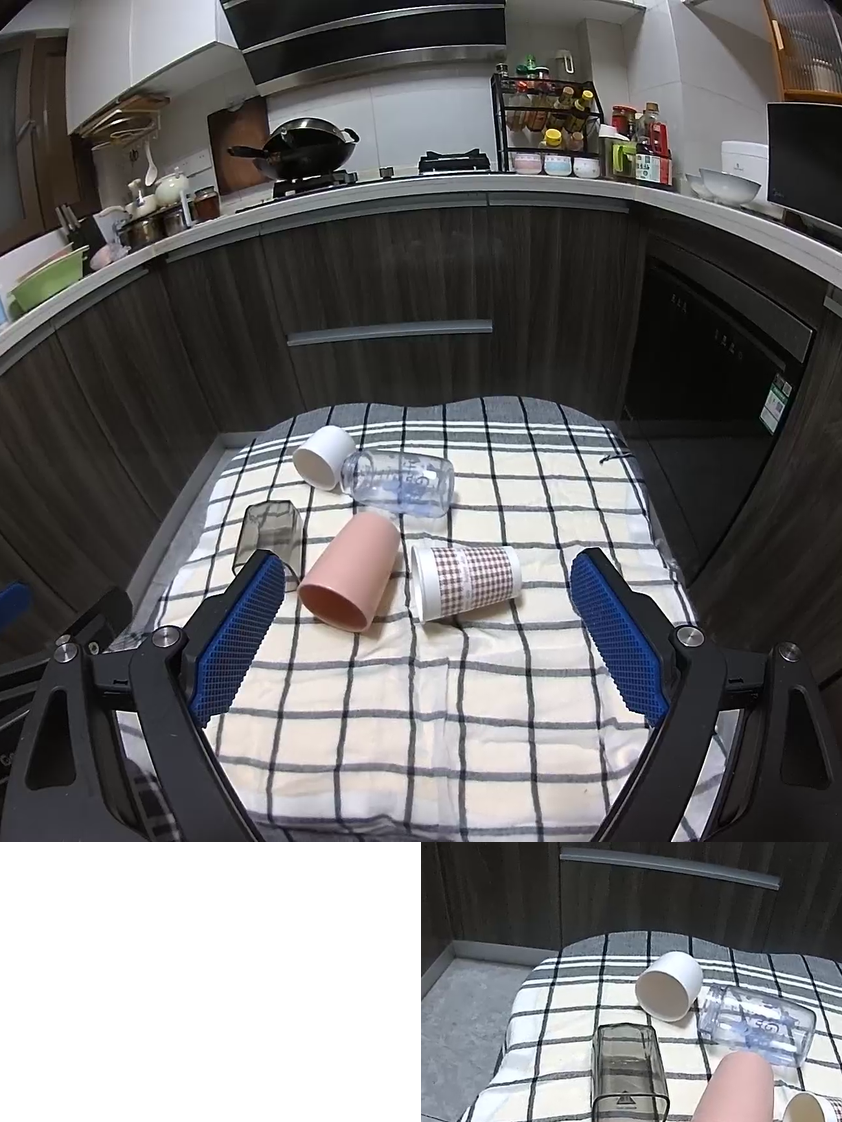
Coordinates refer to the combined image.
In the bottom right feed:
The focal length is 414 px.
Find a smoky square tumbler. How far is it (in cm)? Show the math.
Pixel: (627, 1087)
Edge pixels: (592, 1077), (665, 1077)
Size in pixels = 665 - 592 = 73 px
Physical size ~ 7.4 cm
Depth = focal length * physical size / size in pixels = 414 * 7.4 / 73 = 42.0 cm
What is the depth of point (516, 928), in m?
1.218
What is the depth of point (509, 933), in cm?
123.4
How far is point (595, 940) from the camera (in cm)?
60.7
